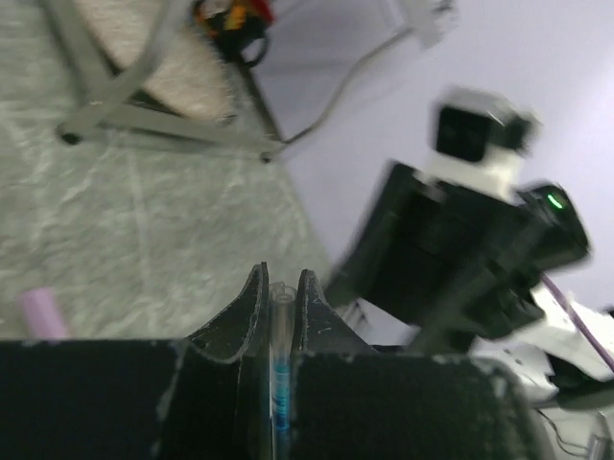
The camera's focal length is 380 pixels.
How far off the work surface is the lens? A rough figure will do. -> approximately 346 mm
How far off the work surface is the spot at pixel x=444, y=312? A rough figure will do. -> approximately 304 mm
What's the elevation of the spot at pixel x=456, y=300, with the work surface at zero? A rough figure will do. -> approximately 311 mm
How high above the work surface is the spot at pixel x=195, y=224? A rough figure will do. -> approximately 0 mm
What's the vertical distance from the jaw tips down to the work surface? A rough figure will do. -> approximately 269 mm
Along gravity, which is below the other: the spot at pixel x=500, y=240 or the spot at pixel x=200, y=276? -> the spot at pixel x=200, y=276
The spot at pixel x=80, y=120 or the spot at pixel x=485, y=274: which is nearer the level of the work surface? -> the spot at pixel x=80, y=120
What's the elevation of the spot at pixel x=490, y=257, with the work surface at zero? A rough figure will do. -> approximately 334 mm
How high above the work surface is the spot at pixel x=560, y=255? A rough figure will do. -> approximately 374 mm
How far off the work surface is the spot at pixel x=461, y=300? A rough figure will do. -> approximately 313 mm
